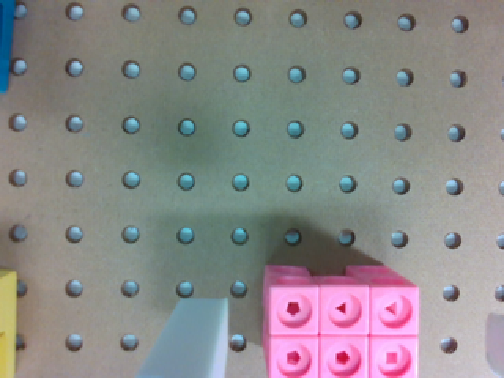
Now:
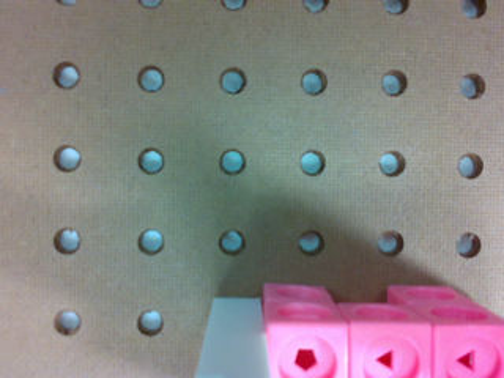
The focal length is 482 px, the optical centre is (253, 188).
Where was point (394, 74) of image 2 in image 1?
[350, 124]
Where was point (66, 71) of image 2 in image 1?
[131, 121]
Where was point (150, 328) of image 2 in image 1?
[184, 293]
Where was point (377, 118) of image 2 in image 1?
[337, 154]
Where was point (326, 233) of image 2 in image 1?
[303, 231]
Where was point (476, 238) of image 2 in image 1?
[405, 235]
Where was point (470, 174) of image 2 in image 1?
[401, 191]
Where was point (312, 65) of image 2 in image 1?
[294, 118]
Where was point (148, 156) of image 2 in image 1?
[184, 178]
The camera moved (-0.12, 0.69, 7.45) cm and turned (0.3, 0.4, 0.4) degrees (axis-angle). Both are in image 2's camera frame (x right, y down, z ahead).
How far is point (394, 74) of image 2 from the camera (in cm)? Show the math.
Match in image 1: (350, 124)
Lens distortion: small
With the camera's turn undone = (350, 124) rotated by (-0.3, -0.4, -0.4) degrees = (346, 126)
Disparity in y = 126 − 74 = 52 px
Pixels from centre = 126 − 188 = -62 px
Depth = (focal length × move down − pixels from centre × move ahead) / disparity = (482 × 0.69 − (-62) × 7.45) / 52 = (332.58 − (-461.9)) / 52 = 794.48 / 52 = 15.3 cm
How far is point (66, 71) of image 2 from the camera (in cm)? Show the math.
Match in image 1: (131, 121)
Lens distortion: small
With the camera's turn undone = (131, 121) rotated by (-0.3, -0.4, -0.4) degrees = (127, 124)
Disparity in x = 127 − 66 = 61 px
Pixels from centre = 127 − 253 = -126 px
Depth = (focal length × move right − pixels from centre × move ahead) / disparity = (482 × (-0.12) − (-126) × 7.45) / 61 = (-57.84 − (-938.7)) / 61 = 880.86 / 61 = 14.4 cm
